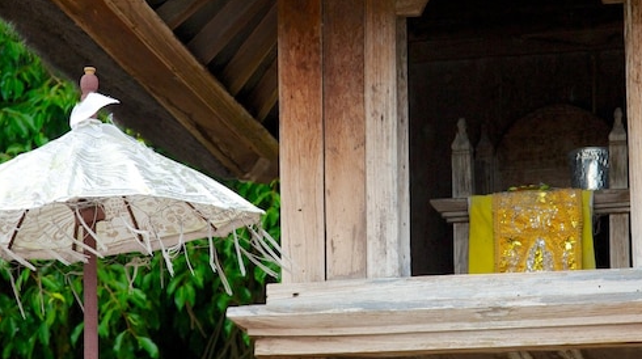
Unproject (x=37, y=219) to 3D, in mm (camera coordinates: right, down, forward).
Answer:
(-920, 129, 6037)

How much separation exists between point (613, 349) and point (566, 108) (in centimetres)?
199

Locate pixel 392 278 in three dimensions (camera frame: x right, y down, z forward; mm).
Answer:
(250, 346, 6450)

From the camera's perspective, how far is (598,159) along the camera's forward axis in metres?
7.58

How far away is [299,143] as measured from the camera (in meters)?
6.73

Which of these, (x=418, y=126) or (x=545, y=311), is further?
(x=418, y=126)

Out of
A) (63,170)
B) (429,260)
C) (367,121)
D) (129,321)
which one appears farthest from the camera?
(129,321)

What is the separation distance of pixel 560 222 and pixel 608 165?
0.70 meters

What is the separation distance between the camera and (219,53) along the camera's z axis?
26.3ft

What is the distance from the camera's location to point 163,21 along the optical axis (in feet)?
24.0

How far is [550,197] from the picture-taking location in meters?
6.94

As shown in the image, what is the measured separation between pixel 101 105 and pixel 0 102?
5.10 meters

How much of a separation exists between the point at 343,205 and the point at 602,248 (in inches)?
91.5

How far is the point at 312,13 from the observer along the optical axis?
22.3 ft

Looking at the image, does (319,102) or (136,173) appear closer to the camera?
(136,173)

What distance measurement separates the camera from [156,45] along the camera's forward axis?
7.47 meters

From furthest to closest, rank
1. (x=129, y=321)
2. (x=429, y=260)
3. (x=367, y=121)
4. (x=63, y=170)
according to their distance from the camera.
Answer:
(x=129, y=321)
(x=429, y=260)
(x=367, y=121)
(x=63, y=170)

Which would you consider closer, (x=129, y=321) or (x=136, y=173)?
(x=136, y=173)

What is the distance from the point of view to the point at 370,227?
657 cm

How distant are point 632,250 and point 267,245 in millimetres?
1307

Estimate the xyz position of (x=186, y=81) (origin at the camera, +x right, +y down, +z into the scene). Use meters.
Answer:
(-0.58, -0.42, 7.95)

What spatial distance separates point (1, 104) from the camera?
10610 mm

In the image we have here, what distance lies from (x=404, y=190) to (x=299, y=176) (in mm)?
385
